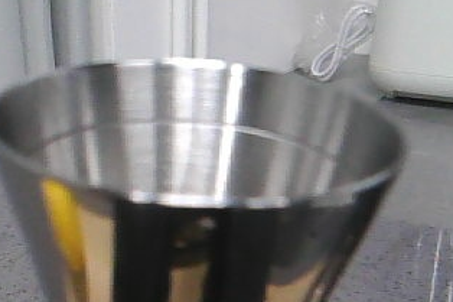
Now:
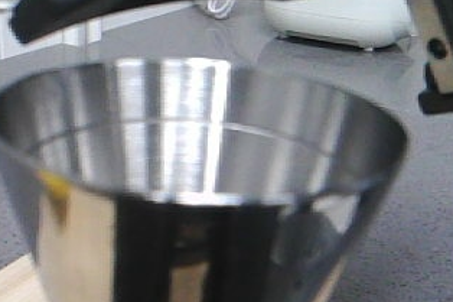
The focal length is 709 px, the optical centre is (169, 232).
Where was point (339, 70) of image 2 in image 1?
[450, 129]
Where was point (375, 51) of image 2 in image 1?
out of view
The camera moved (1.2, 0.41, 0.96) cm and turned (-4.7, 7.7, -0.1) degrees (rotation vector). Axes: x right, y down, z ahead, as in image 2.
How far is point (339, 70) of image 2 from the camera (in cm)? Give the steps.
In image 1: (450, 129)
Lens distortion: small
Corrected for the turn = (450, 129) rotated by (4.7, -7.7, 0.1) degrees = (348, 75)
Disparity in x = 348 - 339 = 9 px, too small to triangulate
Depth: about 85.9 cm
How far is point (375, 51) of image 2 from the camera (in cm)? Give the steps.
In image 1: out of view, so can't triangulate
Depth: about 96.5 cm
